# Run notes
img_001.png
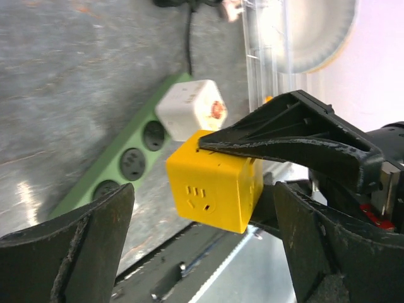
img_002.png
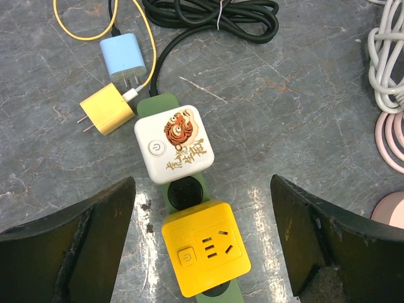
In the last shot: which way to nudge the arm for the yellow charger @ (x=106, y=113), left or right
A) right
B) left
B

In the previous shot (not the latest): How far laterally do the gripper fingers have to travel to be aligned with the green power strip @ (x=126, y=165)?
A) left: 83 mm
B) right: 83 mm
A

